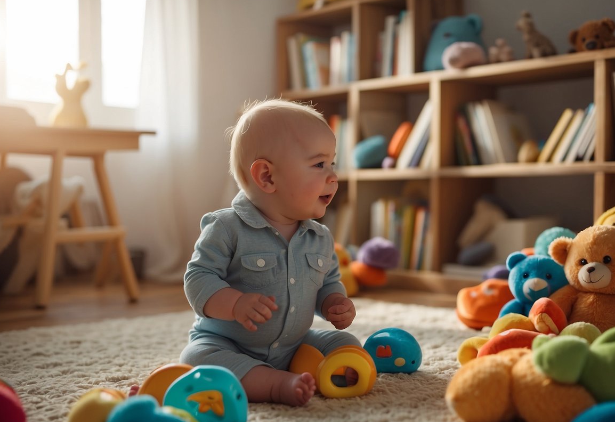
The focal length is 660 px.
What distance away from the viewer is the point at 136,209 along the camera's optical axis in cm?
259

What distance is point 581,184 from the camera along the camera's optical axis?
85.5 inches

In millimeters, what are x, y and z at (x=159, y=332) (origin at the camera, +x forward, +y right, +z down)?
(1474, -332, 271)

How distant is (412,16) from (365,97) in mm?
337

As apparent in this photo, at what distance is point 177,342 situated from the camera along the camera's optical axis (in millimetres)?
1354

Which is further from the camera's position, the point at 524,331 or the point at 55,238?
the point at 55,238

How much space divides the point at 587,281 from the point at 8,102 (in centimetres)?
191

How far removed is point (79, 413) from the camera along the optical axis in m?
0.72

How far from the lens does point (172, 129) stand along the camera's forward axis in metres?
2.60

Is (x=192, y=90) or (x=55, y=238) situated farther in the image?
(x=192, y=90)

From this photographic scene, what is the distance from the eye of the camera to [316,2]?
2676mm

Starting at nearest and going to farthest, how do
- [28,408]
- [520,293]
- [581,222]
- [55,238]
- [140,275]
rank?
[28,408] < [520,293] < [55,238] < [581,222] < [140,275]

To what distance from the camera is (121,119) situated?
2.55 metres

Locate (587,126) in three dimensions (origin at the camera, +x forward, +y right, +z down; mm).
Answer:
(1868, 790, -240)

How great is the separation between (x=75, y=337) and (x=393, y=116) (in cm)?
157

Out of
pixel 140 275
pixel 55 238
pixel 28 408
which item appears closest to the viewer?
pixel 28 408

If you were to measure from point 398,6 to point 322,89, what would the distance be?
0.44 metres

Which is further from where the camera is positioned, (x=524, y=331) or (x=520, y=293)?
(x=520, y=293)

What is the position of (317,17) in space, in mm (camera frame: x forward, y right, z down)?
(2760, 41, -809)

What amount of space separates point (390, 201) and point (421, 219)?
16 cm

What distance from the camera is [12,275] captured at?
2.12 metres

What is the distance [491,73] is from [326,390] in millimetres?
1417

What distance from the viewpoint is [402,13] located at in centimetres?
241
